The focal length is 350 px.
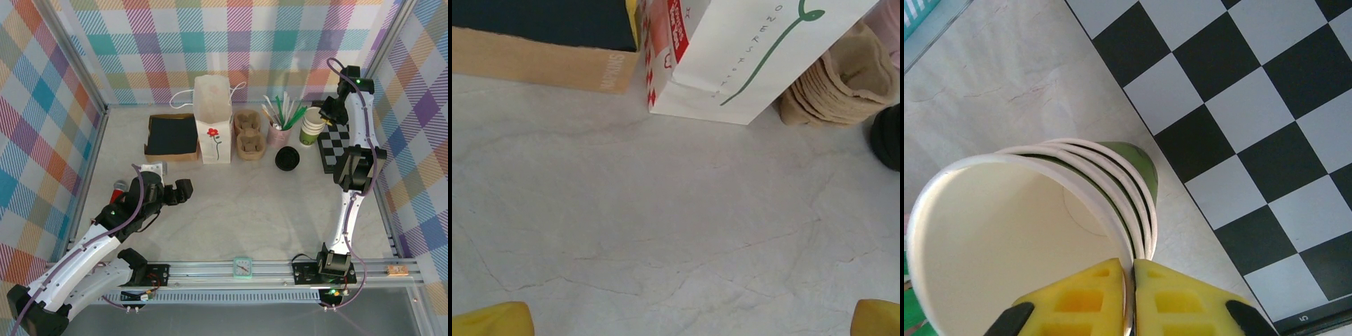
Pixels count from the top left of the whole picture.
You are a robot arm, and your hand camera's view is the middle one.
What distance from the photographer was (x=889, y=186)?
429 mm

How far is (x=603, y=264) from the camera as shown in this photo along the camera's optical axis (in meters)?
0.266

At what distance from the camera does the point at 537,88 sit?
0.308 metres

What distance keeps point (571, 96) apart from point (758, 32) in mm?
167

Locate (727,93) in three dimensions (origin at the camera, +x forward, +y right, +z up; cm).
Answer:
(31.5, 4.6, 6.6)

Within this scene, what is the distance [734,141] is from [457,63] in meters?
0.251

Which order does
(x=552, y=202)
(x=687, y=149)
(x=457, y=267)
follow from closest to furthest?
(x=457, y=267)
(x=552, y=202)
(x=687, y=149)

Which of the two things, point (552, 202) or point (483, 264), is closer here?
point (483, 264)

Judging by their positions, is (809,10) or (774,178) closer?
(809,10)

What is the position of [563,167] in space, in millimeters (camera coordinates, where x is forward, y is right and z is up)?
(287, -91, 0)

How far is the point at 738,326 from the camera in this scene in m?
0.283

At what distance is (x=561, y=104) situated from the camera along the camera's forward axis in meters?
0.310

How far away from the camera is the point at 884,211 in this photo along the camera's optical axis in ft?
1.338

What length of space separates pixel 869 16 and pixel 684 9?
0.272 meters

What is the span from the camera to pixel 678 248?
29.3cm

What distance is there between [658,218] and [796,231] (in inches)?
5.78

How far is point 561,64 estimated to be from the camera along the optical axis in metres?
0.288

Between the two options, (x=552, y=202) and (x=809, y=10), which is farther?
(x=552, y=202)

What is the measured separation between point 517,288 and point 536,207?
0.060 meters

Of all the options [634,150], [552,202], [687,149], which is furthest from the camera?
[687,149]

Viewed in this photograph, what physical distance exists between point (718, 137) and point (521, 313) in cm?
29.3

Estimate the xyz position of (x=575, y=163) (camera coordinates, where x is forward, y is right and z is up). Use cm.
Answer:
(29.2, -8.2, 0.3)

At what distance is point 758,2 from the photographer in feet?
0.755
